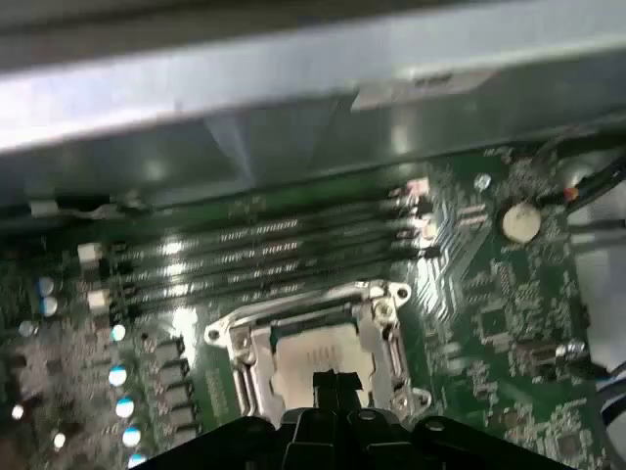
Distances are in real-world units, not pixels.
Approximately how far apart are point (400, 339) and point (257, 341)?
0.236ft

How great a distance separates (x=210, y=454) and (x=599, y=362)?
0.236m

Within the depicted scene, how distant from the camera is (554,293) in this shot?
0.209 metres

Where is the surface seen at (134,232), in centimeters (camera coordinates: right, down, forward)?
(-8.7, -0.4, 18.7)

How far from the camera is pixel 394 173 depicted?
0.659 feet

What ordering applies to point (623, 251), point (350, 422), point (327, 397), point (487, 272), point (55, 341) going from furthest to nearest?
point (623, 251), point (487, 272), point (55, 341), point (327, 397), point (350, 422)

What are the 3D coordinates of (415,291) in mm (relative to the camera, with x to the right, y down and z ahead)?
(53, 27, 200)

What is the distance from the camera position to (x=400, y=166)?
0.660ft

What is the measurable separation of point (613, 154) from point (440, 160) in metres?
0.100

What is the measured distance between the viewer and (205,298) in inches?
7.41

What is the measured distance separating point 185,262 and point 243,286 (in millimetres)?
30

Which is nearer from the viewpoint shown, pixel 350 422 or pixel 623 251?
pixel 350 422

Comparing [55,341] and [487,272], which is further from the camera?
[487,272]

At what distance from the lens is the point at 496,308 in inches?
8.07

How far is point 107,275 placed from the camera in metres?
0.183

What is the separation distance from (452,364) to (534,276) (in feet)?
0.216

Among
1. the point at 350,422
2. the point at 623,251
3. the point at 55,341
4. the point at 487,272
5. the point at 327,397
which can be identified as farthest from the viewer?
the point at 623,251

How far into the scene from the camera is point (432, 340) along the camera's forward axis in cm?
20.1

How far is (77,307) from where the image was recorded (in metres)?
0.181

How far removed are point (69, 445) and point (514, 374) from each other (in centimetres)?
22.4

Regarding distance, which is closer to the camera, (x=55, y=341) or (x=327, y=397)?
(x=327, y=397)

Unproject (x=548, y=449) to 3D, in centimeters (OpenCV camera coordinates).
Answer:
(12.6, 11.3, 20.5)

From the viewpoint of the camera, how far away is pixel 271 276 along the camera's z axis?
0.192m
